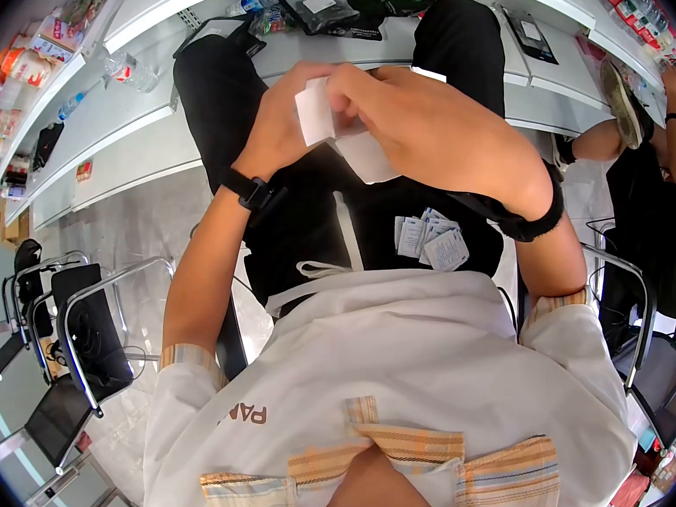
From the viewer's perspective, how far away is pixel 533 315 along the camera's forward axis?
0.806ft

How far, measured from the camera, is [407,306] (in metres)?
0.297

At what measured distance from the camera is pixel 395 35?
1.583 ft

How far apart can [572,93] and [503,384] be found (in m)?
0.880

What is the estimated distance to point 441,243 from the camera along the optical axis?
31.7 cm

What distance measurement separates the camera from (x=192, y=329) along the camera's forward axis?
28.1 centimetres

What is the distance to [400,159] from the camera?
15.7cm

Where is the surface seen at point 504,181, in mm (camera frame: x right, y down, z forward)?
(99, -43, 131)

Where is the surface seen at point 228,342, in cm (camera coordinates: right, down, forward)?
(-15.8, 12.9, 34.6)

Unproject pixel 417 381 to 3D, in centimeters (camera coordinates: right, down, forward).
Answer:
(6.9, 11.2, 20.6)

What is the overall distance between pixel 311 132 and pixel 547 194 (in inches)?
6.80

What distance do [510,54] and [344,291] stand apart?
30.59 inches

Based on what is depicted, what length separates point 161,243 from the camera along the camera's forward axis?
1031 mm

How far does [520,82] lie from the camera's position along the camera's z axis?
1.552 ft

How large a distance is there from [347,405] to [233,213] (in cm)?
22.1

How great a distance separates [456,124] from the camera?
128 millimetres
